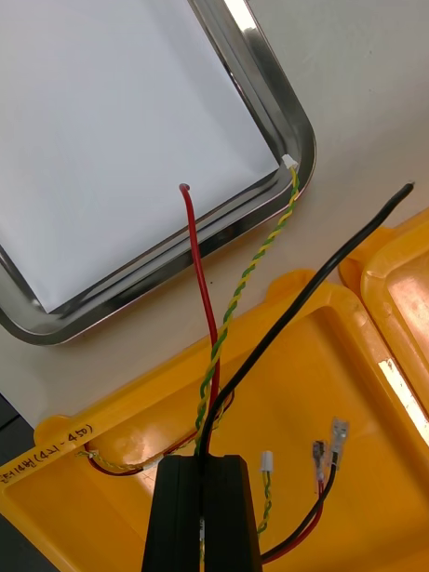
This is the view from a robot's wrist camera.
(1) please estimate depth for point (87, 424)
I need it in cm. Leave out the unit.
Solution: 24.8
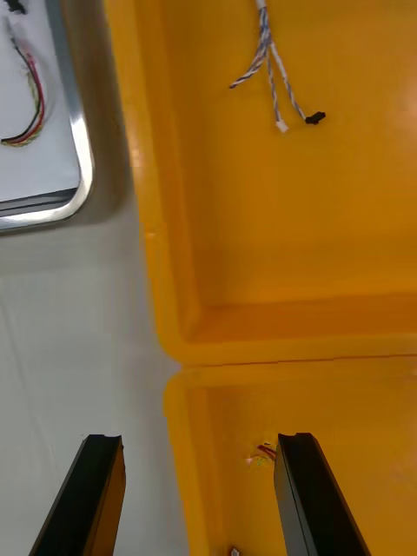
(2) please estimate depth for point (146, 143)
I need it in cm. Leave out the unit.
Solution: 20.3
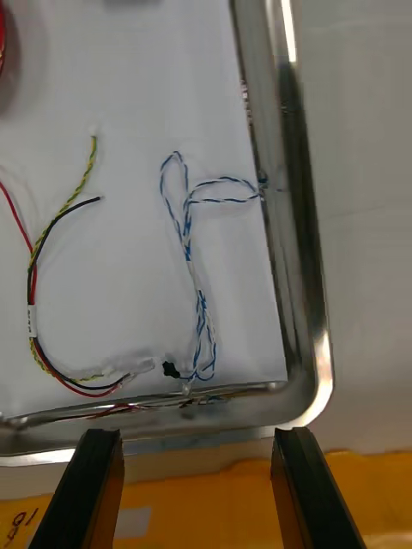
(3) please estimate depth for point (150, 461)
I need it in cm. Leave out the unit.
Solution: 26.7
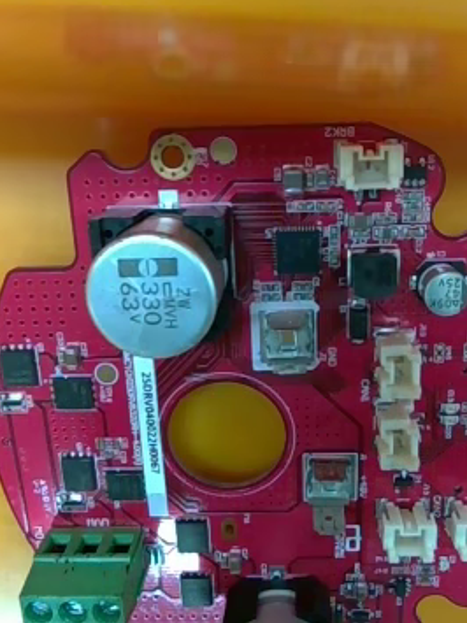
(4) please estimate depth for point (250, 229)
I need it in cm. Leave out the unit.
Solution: 10.7
